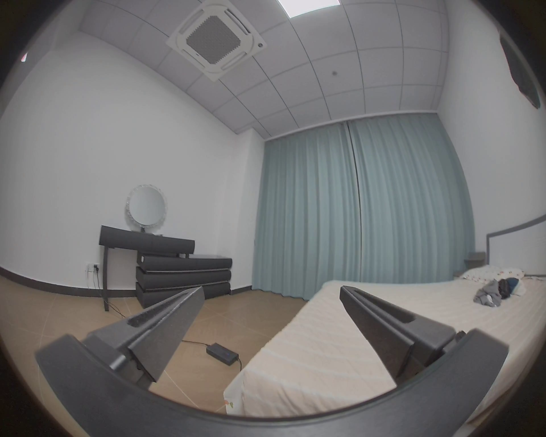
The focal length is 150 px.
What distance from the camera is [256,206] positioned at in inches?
102.53

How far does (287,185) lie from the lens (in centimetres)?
241.9

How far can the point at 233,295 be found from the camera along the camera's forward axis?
1975mm

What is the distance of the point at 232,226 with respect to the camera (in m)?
2.24

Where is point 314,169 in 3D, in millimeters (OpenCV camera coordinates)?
(658, -786, 2229)

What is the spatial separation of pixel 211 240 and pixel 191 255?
525mm

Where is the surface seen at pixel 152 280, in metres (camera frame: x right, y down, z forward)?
(-1.164, 0.597, 1.119)

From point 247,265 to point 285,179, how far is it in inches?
61.68

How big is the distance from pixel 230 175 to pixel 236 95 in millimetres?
1336

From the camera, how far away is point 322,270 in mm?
1847

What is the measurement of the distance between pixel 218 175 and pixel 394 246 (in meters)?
2.77

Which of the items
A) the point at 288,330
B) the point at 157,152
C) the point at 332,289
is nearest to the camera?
the point at 288,330

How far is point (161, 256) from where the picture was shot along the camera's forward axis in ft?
4.32

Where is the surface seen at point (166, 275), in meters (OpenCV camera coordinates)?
(-1.104, 0.587, 1.282)

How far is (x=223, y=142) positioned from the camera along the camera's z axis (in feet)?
8.01

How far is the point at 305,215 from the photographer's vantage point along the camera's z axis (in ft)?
7.05

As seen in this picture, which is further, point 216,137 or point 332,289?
point 216,137

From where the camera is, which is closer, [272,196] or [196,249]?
[196,249]

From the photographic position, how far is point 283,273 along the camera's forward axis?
83.70 inches

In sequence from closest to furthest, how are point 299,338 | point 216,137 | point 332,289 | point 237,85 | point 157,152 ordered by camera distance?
point 299,338, point 332,289, point 157,152, point 237,85, point 216,137

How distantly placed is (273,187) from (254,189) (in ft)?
1.13

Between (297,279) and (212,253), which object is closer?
(297,279)

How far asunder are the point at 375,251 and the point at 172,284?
7.692 ft
